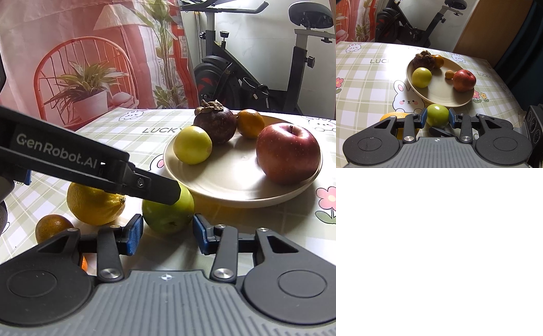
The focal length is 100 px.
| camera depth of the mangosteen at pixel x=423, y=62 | 23 centimetres |
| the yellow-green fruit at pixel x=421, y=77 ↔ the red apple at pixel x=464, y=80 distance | 10 centimetres |
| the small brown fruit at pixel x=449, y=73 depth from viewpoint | 28 centimetres |
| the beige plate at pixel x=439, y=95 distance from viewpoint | 24 centimetres |
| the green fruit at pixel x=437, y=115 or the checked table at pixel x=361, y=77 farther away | the checked table |
